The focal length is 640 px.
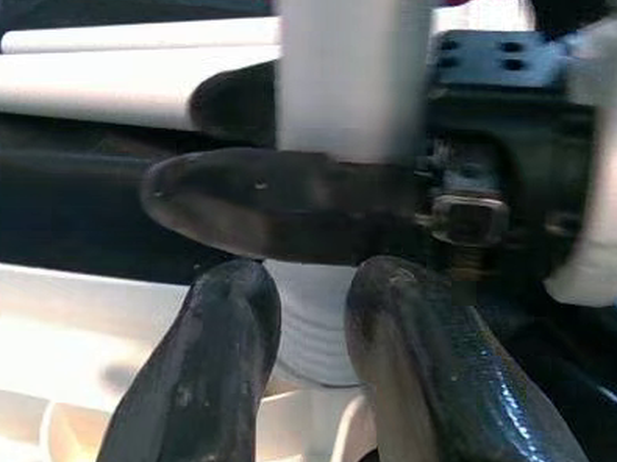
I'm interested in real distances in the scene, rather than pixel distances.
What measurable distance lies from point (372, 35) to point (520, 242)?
0.054 m

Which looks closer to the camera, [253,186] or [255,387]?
[255,387]

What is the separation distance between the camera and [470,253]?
136 millimetres

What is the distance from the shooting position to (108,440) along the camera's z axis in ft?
0.217

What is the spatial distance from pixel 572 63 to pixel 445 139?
0.101 ft

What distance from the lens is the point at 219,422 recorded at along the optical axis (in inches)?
2.48

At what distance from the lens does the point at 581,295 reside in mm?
144

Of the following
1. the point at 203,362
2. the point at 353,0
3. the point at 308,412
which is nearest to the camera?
the point at 203,362

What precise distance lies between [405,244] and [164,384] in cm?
8.0

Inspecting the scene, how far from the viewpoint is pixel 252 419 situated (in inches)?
2.64

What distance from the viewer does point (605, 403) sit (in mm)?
203

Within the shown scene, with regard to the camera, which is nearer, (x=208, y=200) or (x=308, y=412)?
(x=208, y=200)

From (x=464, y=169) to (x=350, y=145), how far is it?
25 millimetres

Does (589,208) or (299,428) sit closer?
(589,208)

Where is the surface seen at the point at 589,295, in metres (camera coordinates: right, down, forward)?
(0.062, 0.014, 0.144)

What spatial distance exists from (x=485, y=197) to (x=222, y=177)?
0.191 ft

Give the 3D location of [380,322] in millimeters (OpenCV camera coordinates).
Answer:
(9, 12, 86)

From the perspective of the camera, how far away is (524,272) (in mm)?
144

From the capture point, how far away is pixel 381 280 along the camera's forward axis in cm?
9.2

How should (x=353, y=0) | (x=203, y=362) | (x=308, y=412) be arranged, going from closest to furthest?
(x=203, y=362), (x=353, y=0), (x=308, y=412)

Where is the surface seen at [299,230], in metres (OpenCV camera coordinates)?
(-0.002, 0.000, 0.140)

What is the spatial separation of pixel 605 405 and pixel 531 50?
11.8 cm

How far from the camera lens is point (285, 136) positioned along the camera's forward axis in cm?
14.9
